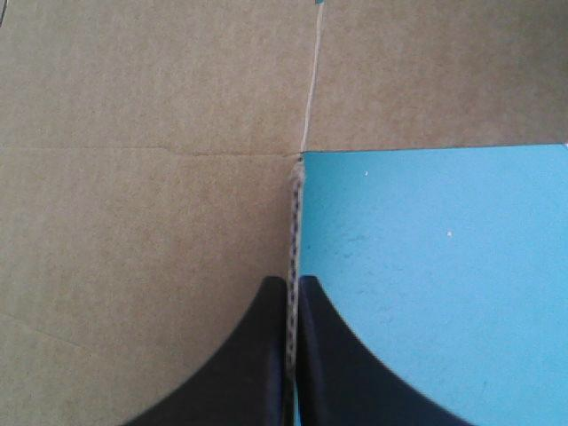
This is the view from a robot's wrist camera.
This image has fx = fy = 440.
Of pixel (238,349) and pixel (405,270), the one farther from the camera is pixel (405,270).
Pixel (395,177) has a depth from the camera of 39.0 cm.
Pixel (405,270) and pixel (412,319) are 3.9 cm apart.
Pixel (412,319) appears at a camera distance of 35.4 cm.
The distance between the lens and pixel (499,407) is 33.9 cm.
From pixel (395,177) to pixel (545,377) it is 19.7 cm.
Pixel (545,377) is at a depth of 34.9 cm.
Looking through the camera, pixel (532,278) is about 37.2 cm away.
